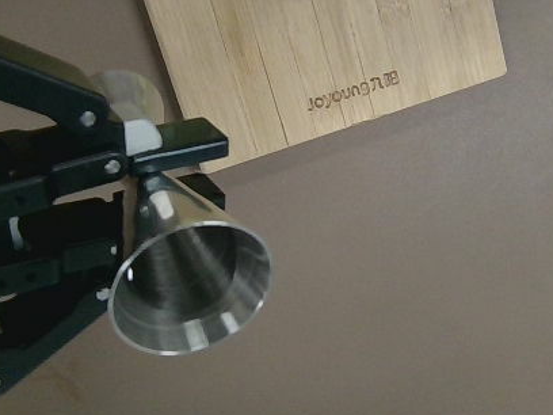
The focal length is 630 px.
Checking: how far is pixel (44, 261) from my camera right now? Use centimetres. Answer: 19.7 cm
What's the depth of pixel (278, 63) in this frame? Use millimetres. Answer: 432 mm
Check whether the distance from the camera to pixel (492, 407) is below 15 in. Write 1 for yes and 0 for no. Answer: 0
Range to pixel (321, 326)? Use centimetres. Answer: 49.8 cm
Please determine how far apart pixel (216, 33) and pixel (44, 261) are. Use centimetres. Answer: 26.2 cm
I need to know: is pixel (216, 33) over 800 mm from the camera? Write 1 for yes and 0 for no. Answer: 0
